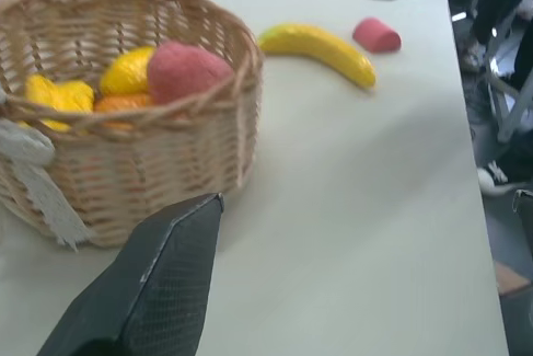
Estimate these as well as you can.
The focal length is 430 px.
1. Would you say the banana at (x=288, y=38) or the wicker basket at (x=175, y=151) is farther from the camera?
the banana
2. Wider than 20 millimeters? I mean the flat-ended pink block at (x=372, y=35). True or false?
true
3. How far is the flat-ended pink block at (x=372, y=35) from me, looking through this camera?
53.6 centimeters
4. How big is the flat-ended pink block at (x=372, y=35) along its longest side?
5.9 centimeters
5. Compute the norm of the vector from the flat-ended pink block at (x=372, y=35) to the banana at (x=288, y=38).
11.0 centimeters
